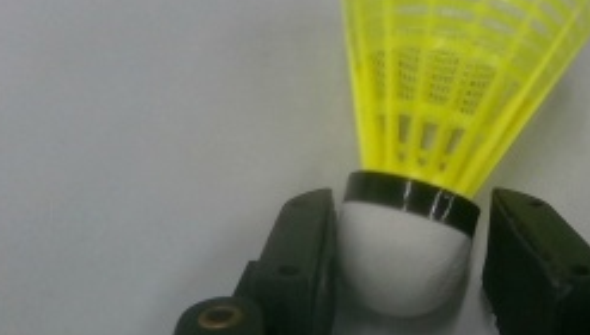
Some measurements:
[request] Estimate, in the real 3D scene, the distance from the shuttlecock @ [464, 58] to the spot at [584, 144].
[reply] 6.7 centimeters
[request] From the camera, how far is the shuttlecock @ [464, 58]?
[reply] 7.9 centimeters
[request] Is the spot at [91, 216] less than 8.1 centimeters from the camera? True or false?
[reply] False
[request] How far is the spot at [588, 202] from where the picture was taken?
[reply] 11.6 centimeters
